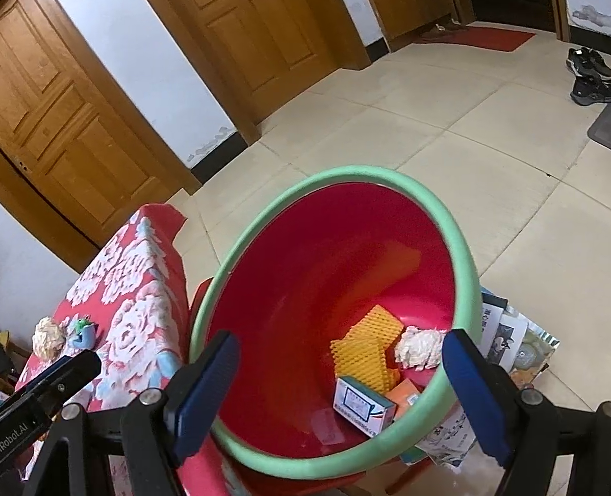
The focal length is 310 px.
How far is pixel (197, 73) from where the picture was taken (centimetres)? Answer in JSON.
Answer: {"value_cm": 141.1}
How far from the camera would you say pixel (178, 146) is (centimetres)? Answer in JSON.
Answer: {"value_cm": 158.3}
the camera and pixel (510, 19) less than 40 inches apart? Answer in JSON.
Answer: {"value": false}
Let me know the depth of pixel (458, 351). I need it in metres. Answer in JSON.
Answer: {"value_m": 0.092}
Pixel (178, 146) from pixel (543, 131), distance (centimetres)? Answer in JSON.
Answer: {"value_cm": 173.6}
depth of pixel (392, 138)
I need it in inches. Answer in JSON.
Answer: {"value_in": 46.4}
